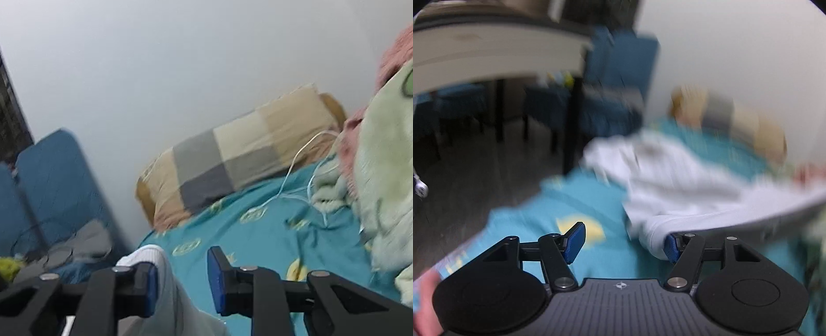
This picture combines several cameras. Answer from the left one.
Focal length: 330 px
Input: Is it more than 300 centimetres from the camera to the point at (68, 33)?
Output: No
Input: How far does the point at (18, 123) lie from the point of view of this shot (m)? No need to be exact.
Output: Estimated at 1.49 metres.
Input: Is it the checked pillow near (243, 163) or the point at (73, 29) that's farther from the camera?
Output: The farther one is the point at (73, 29).
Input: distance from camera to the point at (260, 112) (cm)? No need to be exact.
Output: Roughly 112 centimetres from the viewpoint.
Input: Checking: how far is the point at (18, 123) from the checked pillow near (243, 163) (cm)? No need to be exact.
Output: Around 119 centimetres, point to point.
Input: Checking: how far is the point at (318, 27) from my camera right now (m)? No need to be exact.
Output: It's 1.19 metres away.
